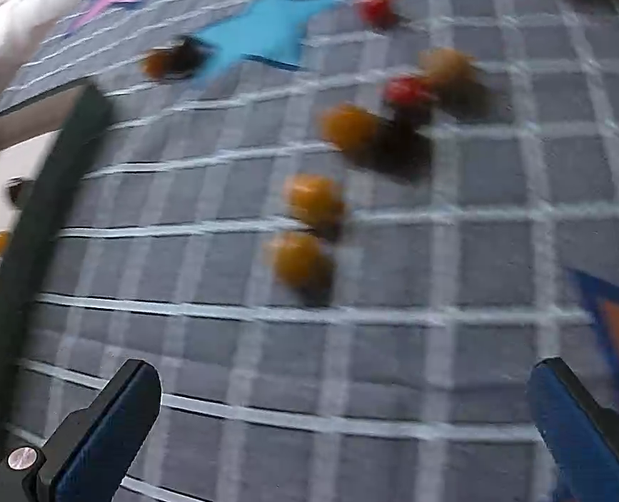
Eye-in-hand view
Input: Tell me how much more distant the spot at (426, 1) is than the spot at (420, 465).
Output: 101 mm.
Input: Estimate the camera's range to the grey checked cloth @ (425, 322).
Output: 157 mm.
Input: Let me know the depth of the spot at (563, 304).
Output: 140 mm.
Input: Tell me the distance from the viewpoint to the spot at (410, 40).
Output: 225 mm.
